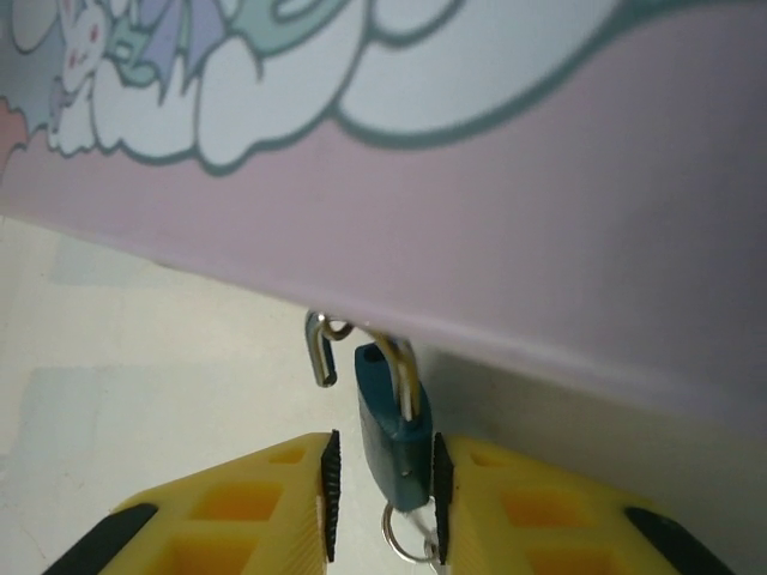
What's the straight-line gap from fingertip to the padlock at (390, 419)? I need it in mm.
The distance separating the padlock at (390, 419) from the fingertips is 12 millimetres.
